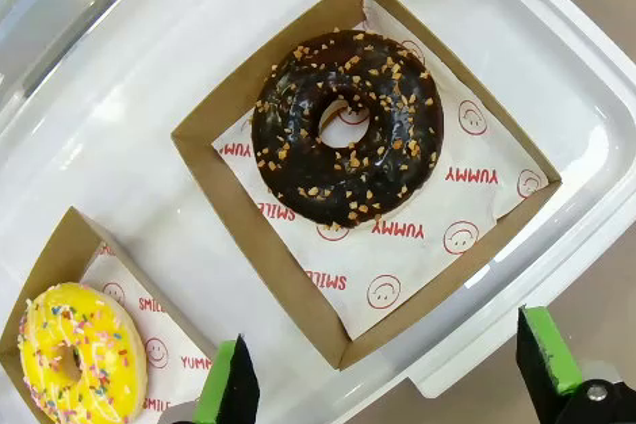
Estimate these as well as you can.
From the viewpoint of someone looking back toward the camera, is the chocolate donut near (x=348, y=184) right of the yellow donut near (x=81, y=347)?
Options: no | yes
no
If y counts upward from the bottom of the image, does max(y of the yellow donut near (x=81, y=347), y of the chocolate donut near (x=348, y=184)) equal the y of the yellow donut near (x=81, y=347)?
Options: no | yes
no
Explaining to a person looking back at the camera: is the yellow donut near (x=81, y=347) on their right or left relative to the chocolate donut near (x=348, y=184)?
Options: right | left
right
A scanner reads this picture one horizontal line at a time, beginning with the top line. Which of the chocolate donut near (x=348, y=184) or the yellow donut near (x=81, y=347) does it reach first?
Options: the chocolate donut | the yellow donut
the chocolate donut
